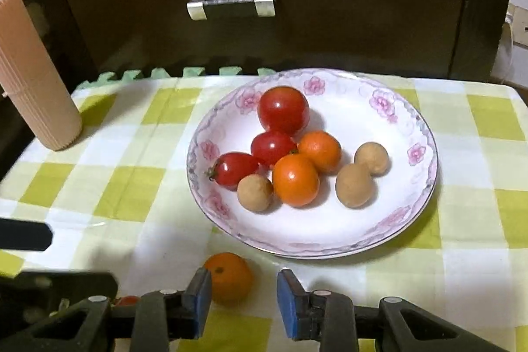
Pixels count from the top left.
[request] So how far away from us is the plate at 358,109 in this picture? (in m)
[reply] 0.263 meters
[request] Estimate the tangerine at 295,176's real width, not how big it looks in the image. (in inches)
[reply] 1.2 inches
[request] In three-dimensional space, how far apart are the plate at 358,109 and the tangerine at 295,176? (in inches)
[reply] 4.1 inches
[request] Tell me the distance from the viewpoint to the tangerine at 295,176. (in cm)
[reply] 21.1 centimeters
